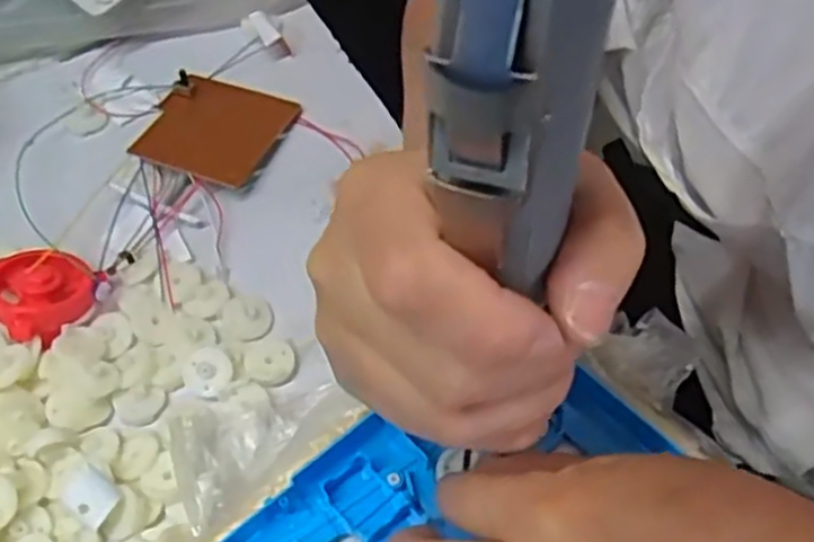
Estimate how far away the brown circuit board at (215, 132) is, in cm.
43.5
